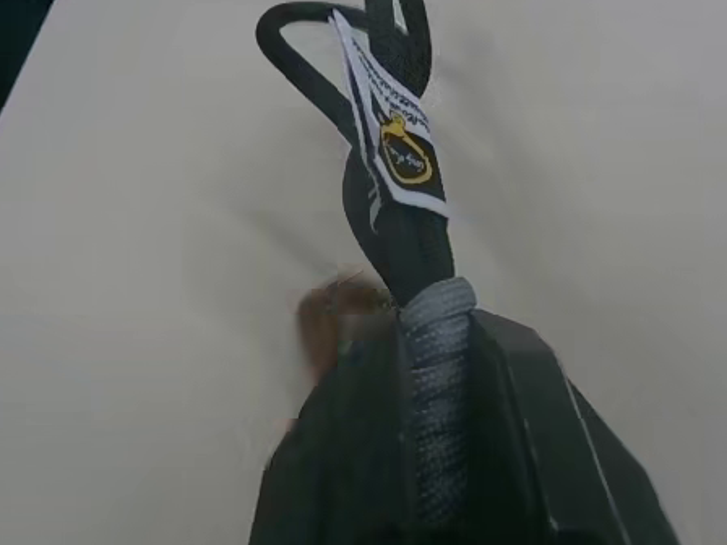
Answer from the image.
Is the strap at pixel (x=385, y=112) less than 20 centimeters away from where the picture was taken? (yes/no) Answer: yes
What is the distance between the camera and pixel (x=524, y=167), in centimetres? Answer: 16.0
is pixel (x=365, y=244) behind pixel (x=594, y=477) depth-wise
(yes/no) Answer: yes
